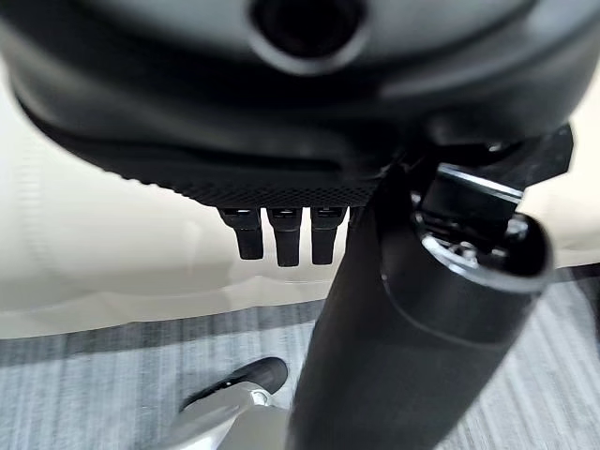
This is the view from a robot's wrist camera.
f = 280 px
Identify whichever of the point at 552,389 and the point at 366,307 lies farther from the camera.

point at 552,389

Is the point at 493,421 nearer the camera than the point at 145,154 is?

Nope.

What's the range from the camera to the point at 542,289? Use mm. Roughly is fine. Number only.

54

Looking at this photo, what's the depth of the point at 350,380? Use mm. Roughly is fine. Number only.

72

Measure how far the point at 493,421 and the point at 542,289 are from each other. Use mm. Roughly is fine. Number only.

839

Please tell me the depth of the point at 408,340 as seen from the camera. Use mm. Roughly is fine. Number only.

61

